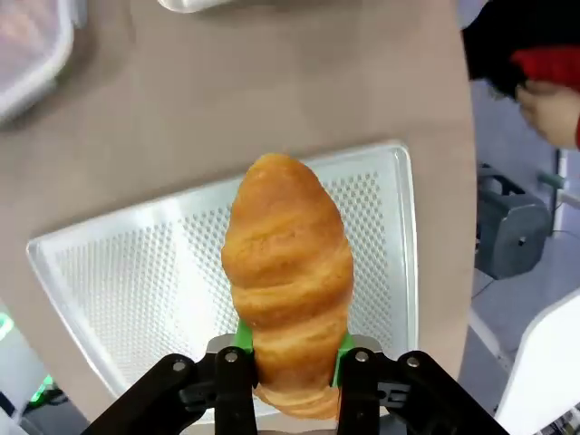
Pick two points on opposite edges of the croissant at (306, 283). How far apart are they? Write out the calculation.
Physical size ~ 4.3 cm
Edges: (234, 302), (352, 272)
Size in pixels = sqrt((352 - 234)**2 + (302 - 272)**2) = 122 px
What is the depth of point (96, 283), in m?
0.31
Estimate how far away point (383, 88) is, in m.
0.27
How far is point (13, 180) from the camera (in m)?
0.26
